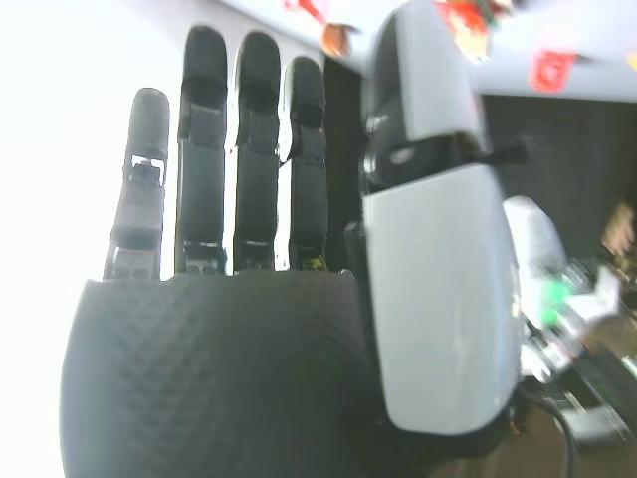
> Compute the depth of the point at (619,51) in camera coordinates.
319mm.
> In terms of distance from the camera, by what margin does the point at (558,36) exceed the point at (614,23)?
44mm.
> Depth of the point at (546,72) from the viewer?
363mm.
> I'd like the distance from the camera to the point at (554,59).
353mm.
